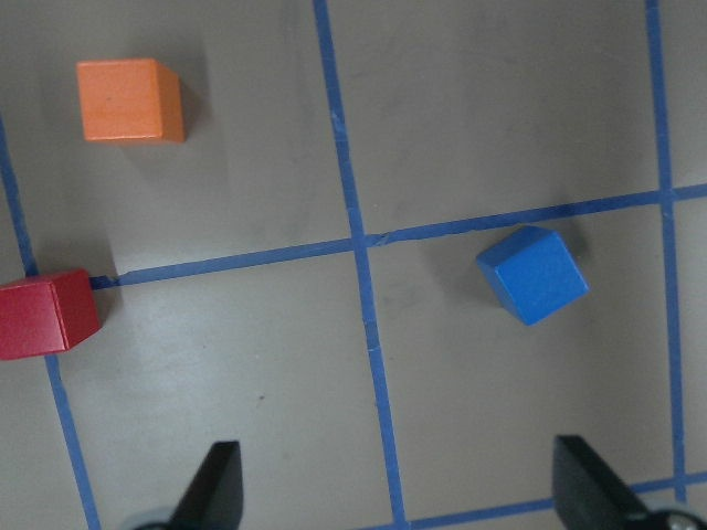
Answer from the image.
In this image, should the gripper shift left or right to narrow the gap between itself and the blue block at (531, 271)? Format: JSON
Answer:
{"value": "right"}
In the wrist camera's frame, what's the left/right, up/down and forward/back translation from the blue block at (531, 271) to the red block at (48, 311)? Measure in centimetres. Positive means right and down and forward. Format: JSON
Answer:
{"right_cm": -32.1, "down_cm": 2.7, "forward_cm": -0.7}
